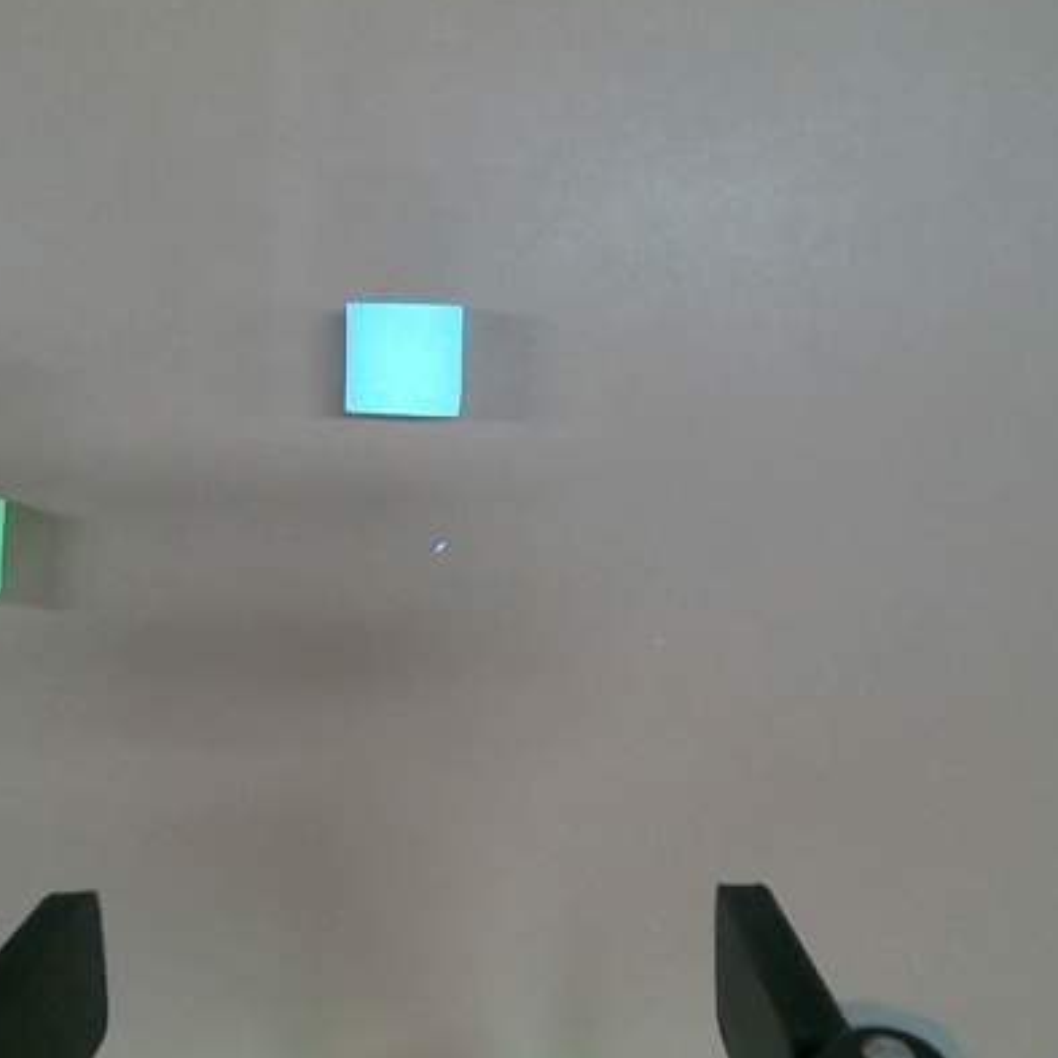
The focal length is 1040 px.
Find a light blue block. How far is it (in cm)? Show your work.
Position in the image: (404, 347)
Endpoints: (348, 358), (461, 361)
Span in pixels = sqrt((461 - 348)**2 + (361 - 358)**2) = 113 px
Physical span ~ 6.0 cm
Distance = focal length * physical span / span in pixels = 1040 * 6.0 / 113 = 55.2 cm
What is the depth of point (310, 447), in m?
0.62
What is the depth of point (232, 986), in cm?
69.5
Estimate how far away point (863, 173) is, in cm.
58.5
